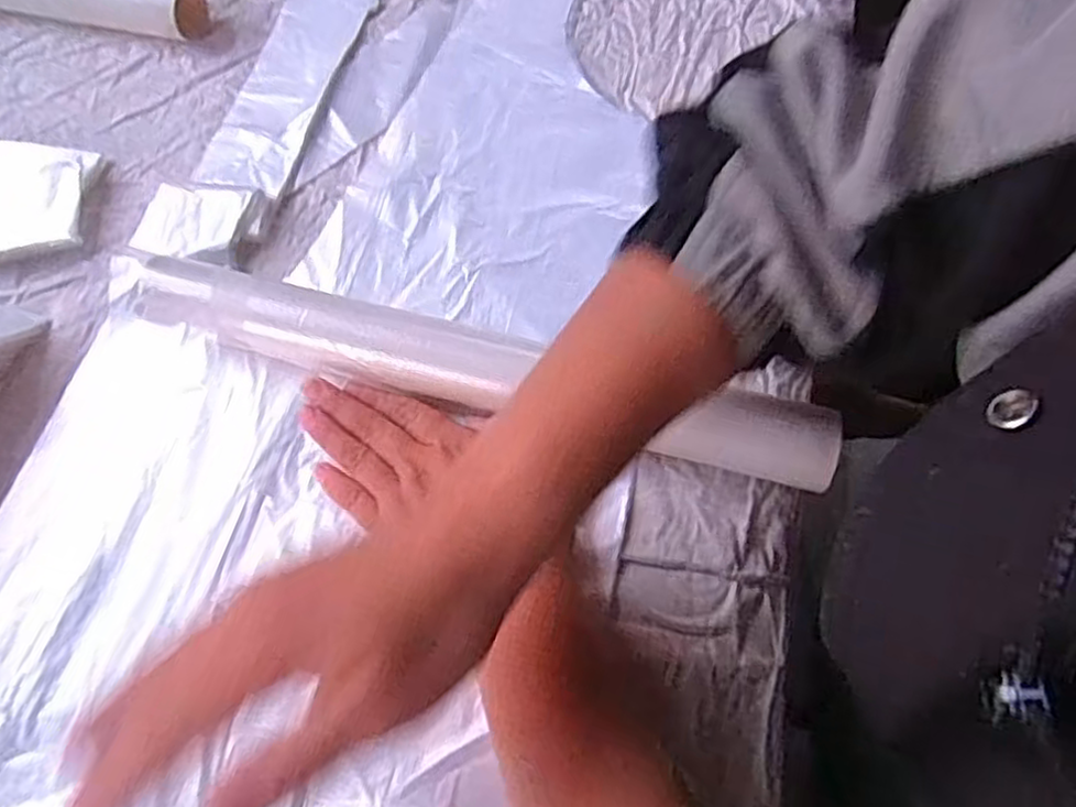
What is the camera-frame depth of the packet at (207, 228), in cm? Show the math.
Edges: (142, 216), (261, 231)
Physical size across the view: about 7.2 cm
Apparent size = sqrt((261 - 142)^2 + (231 - 216)^2) = 120 px
Focal length: about 770 px
Depth = focal length * physical size / apparent size = 770 * 7.2 / 120 = 46.2 cm
